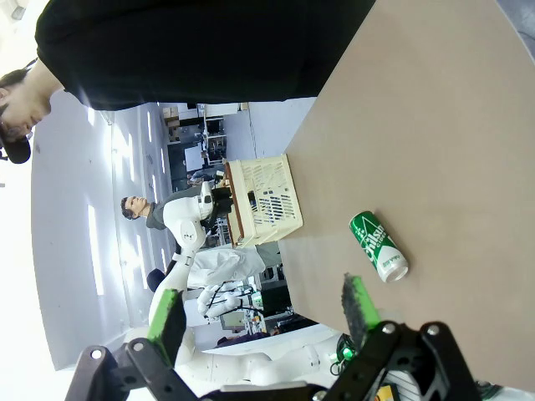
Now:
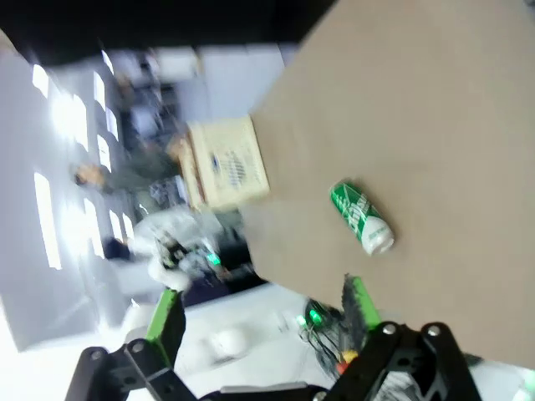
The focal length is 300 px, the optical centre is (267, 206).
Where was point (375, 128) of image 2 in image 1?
[388, 161]
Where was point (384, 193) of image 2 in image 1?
[399, 223]
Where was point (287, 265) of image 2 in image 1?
[320, 297]
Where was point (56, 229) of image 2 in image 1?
[103, 258]
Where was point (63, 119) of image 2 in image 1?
[113, 154]
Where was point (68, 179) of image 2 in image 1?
[118, 212]
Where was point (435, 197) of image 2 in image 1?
[441, 224]
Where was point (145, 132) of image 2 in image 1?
[192, 166]
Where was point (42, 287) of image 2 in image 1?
[85, 312]
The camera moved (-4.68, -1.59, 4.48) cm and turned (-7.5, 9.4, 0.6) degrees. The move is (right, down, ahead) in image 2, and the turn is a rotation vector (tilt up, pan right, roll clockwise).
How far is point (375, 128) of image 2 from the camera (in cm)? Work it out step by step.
Same point in image 1: (388, 161)
Lens distortion: too large to triangulate
Depth by eye ≈ 43.5 cm
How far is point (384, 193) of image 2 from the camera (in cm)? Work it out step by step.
Same point in image 1: (399, 223)
Lens distortion: too large to triangulate
Depth by eye ≈ 45.2 cm
